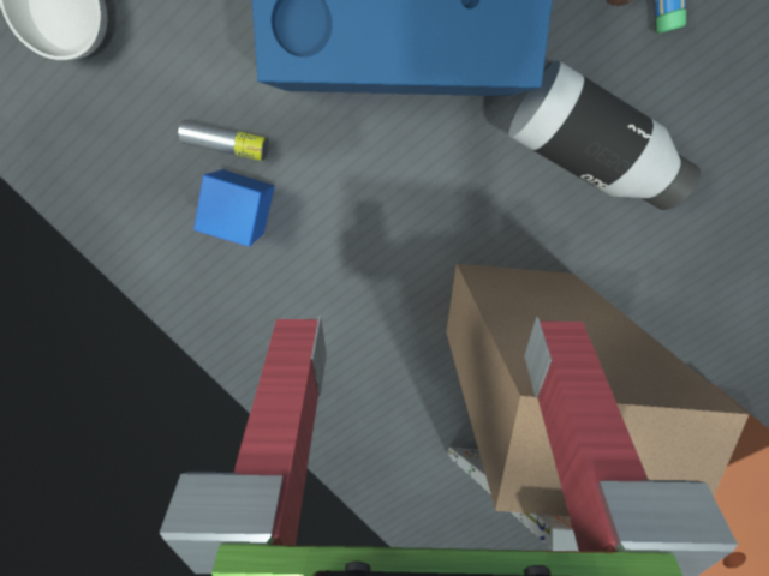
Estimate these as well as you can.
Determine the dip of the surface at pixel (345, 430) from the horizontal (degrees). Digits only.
0
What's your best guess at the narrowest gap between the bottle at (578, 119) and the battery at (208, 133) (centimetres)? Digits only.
14.6
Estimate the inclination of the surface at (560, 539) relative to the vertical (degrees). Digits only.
58
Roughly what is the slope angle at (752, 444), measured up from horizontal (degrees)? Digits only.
90
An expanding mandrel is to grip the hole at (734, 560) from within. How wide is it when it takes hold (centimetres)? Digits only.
1.6
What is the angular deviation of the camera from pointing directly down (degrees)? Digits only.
20
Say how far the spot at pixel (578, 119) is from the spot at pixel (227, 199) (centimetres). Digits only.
19.8
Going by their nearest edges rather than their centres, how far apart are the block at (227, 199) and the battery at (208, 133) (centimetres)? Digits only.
1.1
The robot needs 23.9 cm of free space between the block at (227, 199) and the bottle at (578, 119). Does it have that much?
No
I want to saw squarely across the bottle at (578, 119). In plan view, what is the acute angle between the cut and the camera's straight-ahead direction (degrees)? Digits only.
28
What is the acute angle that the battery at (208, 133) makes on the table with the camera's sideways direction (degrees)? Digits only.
12
